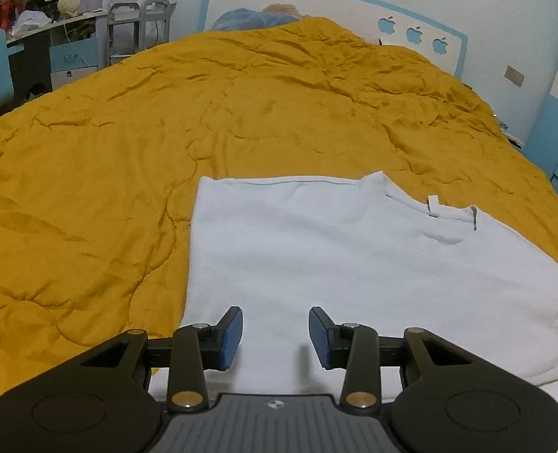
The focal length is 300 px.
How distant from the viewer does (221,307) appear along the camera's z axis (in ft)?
0.631

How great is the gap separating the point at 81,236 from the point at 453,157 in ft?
2.159

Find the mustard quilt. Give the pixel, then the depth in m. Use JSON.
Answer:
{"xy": [95, 177], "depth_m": 0.298}

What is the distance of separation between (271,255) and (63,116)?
0.490 metres

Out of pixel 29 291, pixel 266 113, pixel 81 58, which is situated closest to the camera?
pixel 29 291

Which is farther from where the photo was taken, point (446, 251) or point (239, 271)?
point (446, 251)

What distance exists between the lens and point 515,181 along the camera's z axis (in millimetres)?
547

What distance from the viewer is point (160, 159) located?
34.7 centimetres

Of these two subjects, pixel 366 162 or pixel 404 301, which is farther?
pixel 366 162

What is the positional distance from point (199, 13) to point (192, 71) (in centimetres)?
113.3

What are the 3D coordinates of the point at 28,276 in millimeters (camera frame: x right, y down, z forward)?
(-212, 39, 181)

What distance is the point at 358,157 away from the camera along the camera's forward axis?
0.447 m

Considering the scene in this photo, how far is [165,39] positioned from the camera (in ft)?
4.640

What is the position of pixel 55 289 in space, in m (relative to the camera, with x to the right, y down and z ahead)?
(-0.178, 0.047, 0.182)

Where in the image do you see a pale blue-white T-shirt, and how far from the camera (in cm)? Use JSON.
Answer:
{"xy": [333, 256], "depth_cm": 25.3}

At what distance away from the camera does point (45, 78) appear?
53.66 inches

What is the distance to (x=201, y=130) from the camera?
0.428 meters

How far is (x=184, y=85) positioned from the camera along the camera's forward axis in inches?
24.83

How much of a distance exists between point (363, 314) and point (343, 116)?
50.5cm
